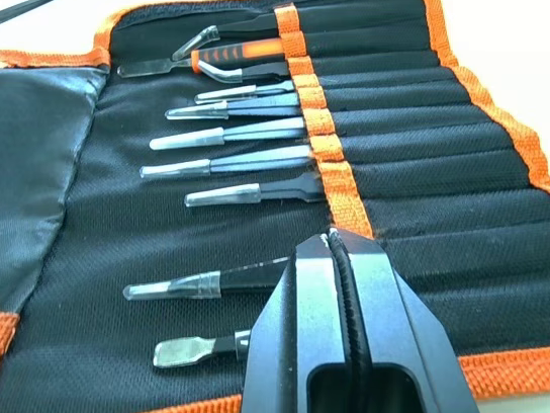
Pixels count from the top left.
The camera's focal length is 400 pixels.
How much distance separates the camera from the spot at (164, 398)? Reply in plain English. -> Somewhere near 84 mm.
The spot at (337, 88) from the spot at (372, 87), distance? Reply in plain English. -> My estimate is 15 mm.
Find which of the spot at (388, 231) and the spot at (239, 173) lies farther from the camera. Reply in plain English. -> The spot at (239, 173) is the more distant one.
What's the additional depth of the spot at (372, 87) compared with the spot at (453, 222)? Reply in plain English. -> The spot at (372, 87) is 52 mm farther back.
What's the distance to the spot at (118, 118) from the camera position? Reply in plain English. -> 161 mm or so.
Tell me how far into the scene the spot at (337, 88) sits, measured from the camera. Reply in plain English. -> Around 163 mm.
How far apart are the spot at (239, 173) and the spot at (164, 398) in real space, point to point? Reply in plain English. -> About 73 mm.
